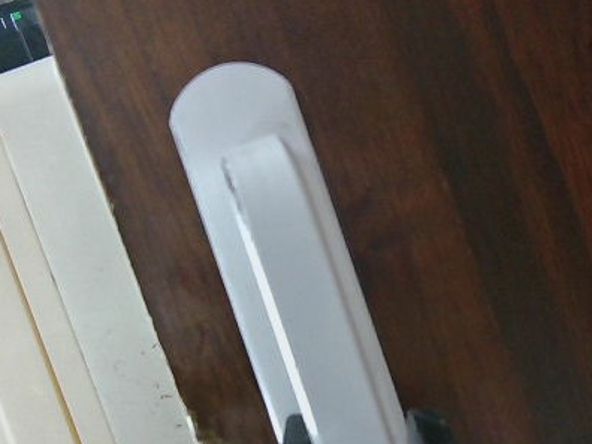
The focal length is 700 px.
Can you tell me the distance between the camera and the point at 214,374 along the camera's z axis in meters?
0.163

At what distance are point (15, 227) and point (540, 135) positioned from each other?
7.57 inches

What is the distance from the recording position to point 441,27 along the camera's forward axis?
10.26 inches

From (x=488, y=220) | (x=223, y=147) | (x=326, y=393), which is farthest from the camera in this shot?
(x=488, y=220)

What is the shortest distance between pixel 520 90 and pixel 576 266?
69 millimetres

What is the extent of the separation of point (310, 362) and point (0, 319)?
0.513 ft

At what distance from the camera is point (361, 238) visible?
0.167m

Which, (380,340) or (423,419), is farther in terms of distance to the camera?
(380,340)

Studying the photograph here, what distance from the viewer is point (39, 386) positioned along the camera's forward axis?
0.245 m

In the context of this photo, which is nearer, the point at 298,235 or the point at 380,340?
the point at 298,235

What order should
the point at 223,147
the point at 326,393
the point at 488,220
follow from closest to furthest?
the point at 326,393 < the point at 223,147 < the point at 488,220

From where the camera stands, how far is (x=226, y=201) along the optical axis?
15.0 centimetres

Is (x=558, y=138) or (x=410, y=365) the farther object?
(x=558, y=138)

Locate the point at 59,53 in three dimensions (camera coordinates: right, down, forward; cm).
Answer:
(-5.5, -3.9, 16.6)

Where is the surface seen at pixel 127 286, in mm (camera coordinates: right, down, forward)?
(-59, 23, 249)

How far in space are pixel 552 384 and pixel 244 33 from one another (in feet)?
0.558

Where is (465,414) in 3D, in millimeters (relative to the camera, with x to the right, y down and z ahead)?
(42, 48, 169)

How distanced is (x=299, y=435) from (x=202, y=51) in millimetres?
91

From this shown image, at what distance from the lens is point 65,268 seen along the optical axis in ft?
0.815

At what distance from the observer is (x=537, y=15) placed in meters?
0.263

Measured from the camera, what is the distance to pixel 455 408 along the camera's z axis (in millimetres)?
169

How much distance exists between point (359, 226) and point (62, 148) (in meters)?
0.132

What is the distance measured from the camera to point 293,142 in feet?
0.500
